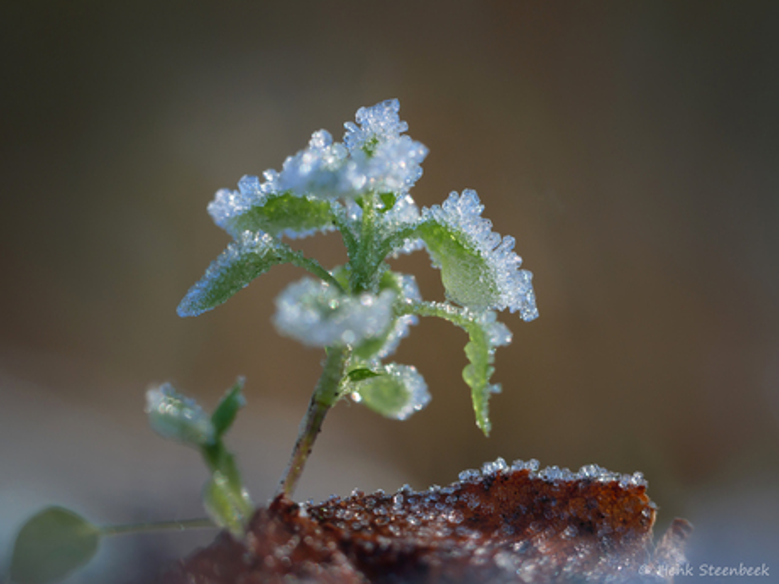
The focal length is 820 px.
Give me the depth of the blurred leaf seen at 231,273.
5.9 cm
